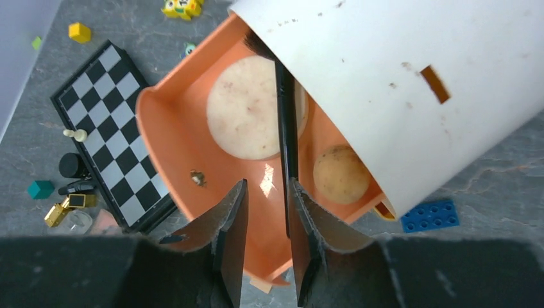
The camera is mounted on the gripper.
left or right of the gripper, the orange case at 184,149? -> Left.
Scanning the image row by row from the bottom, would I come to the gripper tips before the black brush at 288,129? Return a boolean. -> True.
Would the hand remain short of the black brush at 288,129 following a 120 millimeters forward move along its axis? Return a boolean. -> False
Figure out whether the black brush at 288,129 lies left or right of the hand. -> Right.
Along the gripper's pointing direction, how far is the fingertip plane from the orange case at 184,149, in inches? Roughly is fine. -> 3 inches.
